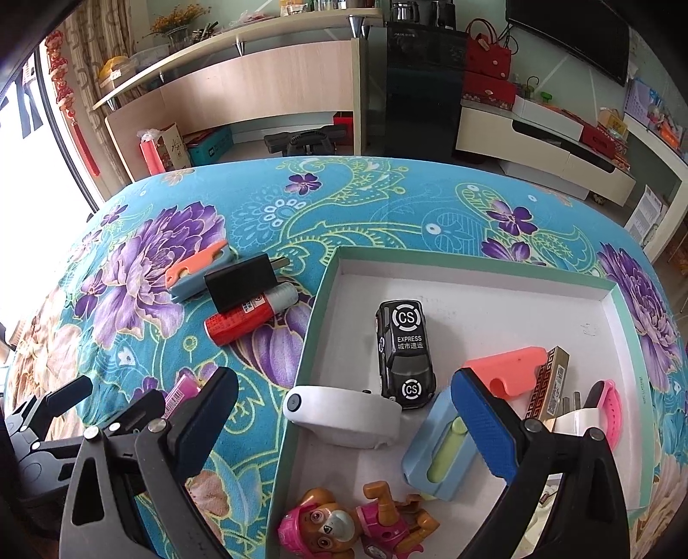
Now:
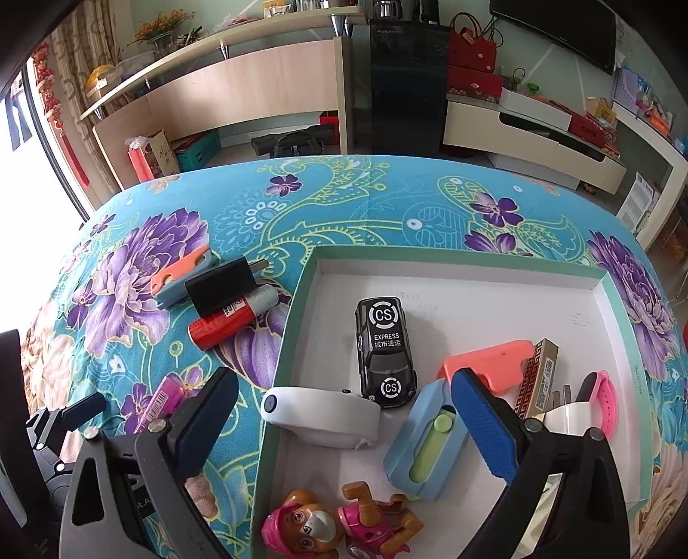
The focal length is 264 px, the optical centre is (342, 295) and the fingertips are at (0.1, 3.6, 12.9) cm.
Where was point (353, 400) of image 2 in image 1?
[374, 400]
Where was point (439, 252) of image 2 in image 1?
[458, 258]
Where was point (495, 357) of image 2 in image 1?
[511, 362]
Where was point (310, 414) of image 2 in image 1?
[332, 413]
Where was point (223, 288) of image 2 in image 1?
[242, 284]
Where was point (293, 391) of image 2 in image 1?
[316, 391]
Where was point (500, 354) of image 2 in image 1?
[516, 359]
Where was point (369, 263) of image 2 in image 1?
[390, 266]
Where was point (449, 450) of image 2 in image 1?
[465, 452]
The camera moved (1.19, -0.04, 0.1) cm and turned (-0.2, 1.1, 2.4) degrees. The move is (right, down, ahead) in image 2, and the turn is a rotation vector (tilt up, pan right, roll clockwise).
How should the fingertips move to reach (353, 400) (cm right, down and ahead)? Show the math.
Match in image 1: (374, 400)
Lens distortion: too large to triangulate
Depth by eye: about 11.6 cm
Right of the camera: about 0.5 cm
Down from the camera: about 4.8 cm
From the fingertips = (right, down, depth) - fingertips = (0.5, 4.8, 11.6) - (0.1, 3.6, 12.9) = (0.4, 1.2, -1.3) cm
Between the fingers? yes
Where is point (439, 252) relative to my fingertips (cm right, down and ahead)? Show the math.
Match in image 1: (458, 258)
Lens distortion: too large to triangulate
Depth by eye: about 18.7 cm
Right of the camera: about 7.3 cm
Down from the camera: about -3.3 cm
From the fingertips = (right, down, depth) - fingertips = (7.3, -3.3, 18.7) - (0.1, 3.6, 12.9) = (7.2, -6.9, 5.8) cm
Between the fingers? no
